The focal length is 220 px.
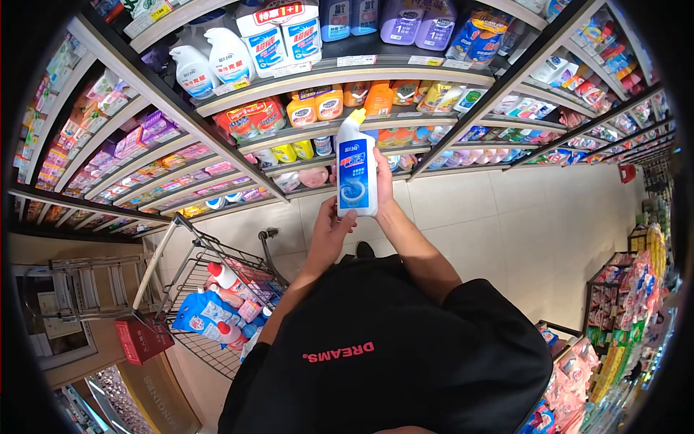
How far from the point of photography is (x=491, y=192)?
5.457 feet

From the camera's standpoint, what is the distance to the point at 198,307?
0.70 metres

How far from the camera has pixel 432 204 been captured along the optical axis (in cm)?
165.5

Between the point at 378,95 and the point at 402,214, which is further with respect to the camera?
the point at 378,95

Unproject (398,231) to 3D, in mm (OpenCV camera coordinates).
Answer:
(98, 19, 442)

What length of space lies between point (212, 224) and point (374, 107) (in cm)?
148.4

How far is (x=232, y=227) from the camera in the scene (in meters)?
1.50

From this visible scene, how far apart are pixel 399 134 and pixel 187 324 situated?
4.178 feet

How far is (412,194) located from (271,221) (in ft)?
3.48

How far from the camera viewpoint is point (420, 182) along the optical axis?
5.351 feet

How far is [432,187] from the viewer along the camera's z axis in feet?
5.45

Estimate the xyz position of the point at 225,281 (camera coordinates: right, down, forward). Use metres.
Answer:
(-0.466, 0.226, 0.727)

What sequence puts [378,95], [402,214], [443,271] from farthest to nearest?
1. [378,95]
2. [402,214]
3. [443,271]

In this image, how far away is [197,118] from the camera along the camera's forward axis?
0.43m

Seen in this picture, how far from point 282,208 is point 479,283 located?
1432 mm

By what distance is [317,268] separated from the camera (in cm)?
41.0

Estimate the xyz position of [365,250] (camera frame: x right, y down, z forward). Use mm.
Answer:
(106, 197, 1505)

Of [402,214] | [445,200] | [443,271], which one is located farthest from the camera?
[445,200]

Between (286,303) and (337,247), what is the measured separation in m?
0.15

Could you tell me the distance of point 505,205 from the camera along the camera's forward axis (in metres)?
1.57

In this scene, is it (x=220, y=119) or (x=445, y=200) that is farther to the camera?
(x=445, y=200)

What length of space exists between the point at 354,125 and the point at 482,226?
1.67m

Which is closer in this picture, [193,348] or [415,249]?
[415,249]
